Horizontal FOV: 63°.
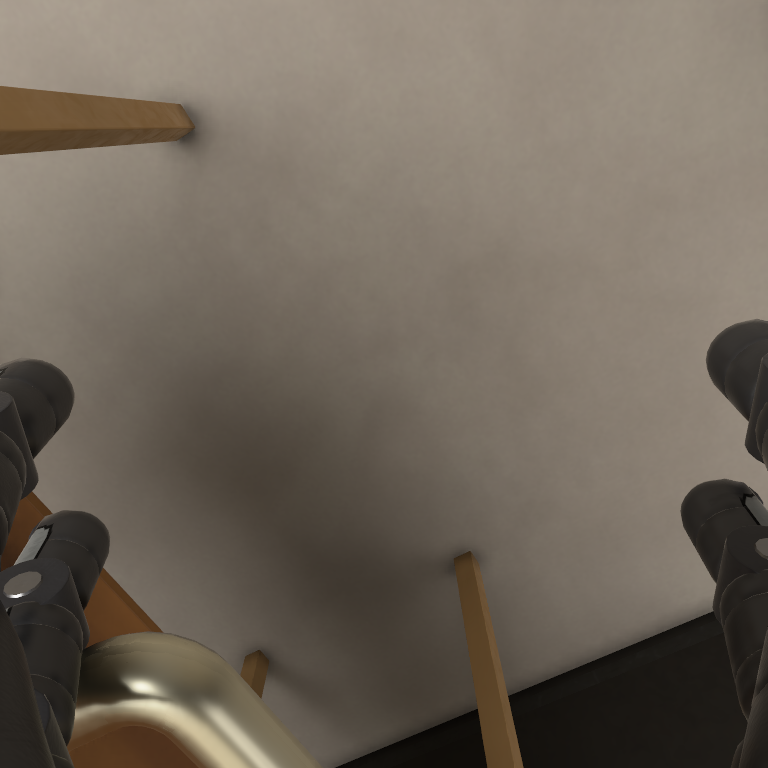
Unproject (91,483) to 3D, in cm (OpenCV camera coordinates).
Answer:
(-51.2, 17.4, 110.1)

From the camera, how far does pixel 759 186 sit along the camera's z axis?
0.912 m

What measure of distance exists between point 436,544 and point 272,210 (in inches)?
25.54

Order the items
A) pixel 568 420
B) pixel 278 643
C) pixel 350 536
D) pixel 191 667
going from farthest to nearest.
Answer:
pixel 278 643 → pixel 350 536 → pixel 568 420 → pixel 191 667

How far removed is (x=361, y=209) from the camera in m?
0.923

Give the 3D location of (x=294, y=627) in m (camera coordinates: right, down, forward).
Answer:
(-0.175, 0.475, 1.225)

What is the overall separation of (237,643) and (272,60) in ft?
3.400

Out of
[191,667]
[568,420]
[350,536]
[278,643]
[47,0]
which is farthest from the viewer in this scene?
[278,643]

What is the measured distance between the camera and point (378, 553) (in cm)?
115.8

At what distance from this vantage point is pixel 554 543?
3.774ft

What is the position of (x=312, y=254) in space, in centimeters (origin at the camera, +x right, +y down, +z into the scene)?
(-10.8, -19.6, 94.9)

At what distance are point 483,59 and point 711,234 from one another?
16.70 inches

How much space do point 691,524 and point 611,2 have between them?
899 millimetres

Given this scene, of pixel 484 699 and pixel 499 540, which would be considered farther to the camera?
pixel 499 540

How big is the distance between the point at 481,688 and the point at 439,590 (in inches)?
12.13

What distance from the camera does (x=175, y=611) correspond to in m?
1.210

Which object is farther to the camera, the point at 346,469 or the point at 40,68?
the point at 346,469

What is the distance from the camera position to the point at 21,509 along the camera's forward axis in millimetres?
153

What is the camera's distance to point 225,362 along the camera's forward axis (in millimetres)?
1015

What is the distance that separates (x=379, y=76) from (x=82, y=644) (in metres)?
0.877

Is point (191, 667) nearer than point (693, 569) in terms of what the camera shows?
Yes

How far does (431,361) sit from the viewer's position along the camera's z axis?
1014 millimetres

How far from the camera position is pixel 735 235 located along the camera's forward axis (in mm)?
939
